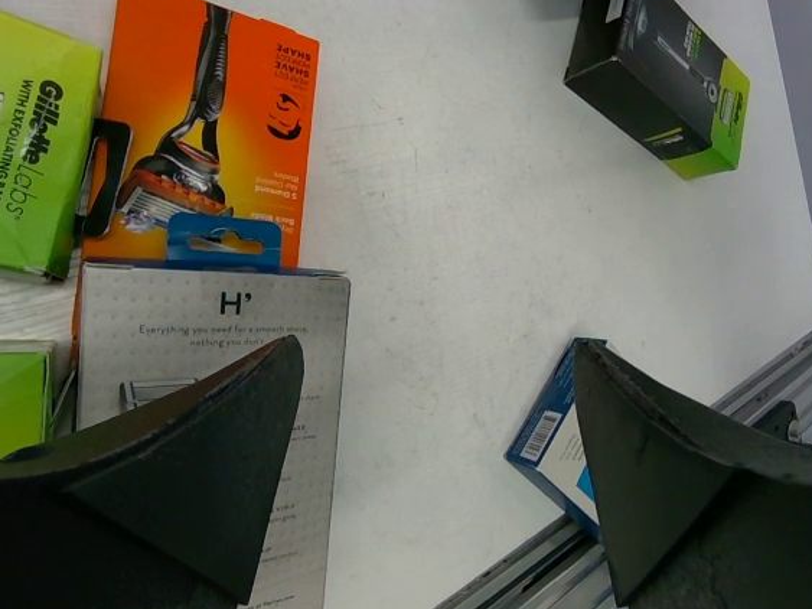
If every pixel's x were replaced by width minus x, which side would the green box @ (49, 71) land on, right or left?
right
Which side of the orange pack is its far side from the gripper, right or left, as the camera sees it?
left
If you read the photo like a line of Hebrew text, does the green box @ (49, 71) come after or before the middle?
after
